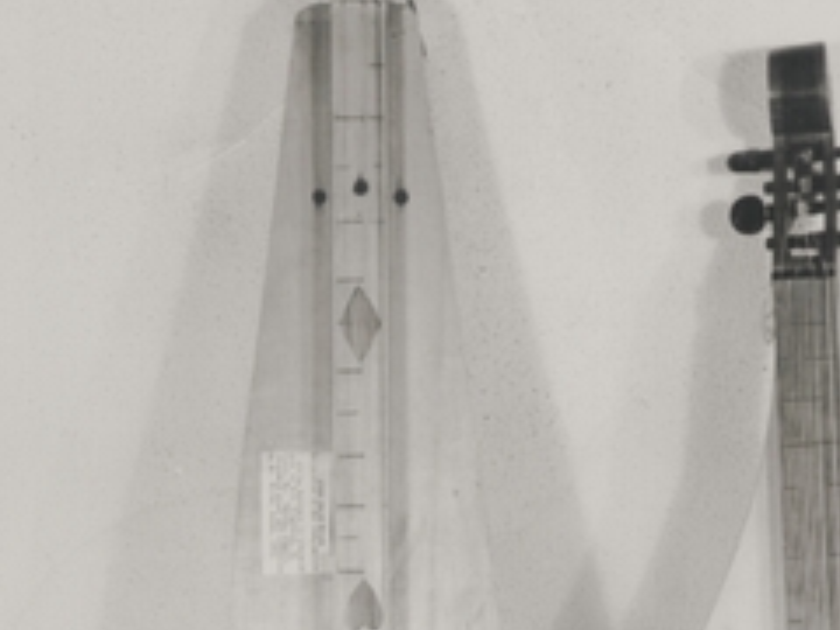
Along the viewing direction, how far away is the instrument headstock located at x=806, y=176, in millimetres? 1538 mm.
